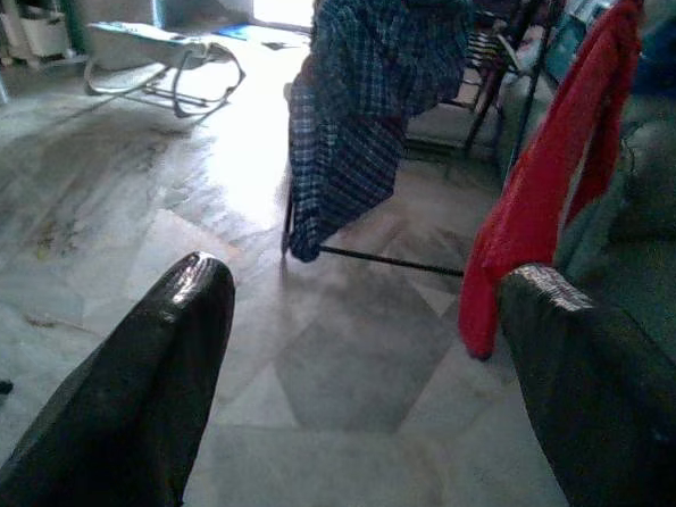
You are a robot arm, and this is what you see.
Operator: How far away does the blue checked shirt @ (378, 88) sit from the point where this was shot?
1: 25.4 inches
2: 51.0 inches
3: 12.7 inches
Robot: 1
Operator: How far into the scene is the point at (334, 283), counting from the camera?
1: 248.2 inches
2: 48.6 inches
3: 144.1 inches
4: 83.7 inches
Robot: 2
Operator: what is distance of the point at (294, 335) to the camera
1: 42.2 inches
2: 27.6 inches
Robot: 1
